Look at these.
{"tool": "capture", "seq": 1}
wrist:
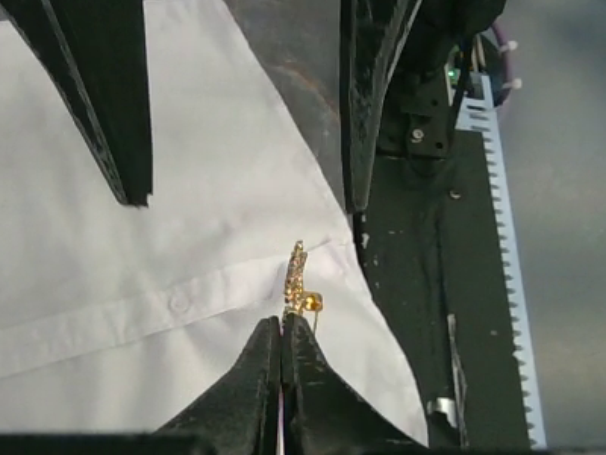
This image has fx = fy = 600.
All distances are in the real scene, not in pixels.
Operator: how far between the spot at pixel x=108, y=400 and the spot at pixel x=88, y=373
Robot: approx 20 mm
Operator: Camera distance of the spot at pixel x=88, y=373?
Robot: Somewhere near 345 mm.
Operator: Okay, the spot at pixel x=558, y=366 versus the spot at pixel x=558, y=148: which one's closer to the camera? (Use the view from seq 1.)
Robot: The spot at pixel x=558, y=366 is in front.
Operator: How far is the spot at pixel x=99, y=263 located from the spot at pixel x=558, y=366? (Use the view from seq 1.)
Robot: I get 334 mm.
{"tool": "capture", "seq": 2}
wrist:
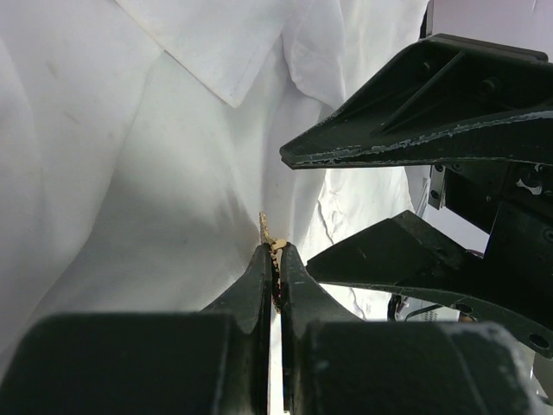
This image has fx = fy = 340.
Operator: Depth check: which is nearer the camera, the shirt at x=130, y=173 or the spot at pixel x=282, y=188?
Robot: The shirt at x=130, y=173 is nearer the lens.
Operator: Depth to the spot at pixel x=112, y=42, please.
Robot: Close to 101 mm.
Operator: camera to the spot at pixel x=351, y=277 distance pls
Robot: 177 mm.
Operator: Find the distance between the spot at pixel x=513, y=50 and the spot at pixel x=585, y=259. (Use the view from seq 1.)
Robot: Approximately 204 mm.
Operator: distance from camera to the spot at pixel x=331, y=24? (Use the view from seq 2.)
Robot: That's 231 mm.
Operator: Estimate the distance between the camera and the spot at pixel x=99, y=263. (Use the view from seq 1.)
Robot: The camera is 372 mm from the spot at pixel x=99, y=263.
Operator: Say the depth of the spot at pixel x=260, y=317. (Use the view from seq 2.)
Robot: About 74 mm.
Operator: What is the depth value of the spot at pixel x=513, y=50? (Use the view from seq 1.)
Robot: Maybe 554 mm.
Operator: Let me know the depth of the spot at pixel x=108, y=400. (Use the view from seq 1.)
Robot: About 342 mm.
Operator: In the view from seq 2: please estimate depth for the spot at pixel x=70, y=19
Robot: It's about 90 mm away.
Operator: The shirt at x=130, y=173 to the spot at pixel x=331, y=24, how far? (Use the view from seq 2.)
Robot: roughly 185 mm
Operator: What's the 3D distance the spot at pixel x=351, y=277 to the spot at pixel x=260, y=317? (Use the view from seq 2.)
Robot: Estimated: 112 mm.
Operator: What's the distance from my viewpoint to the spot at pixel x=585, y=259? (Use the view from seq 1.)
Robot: Looks like 483 mm.
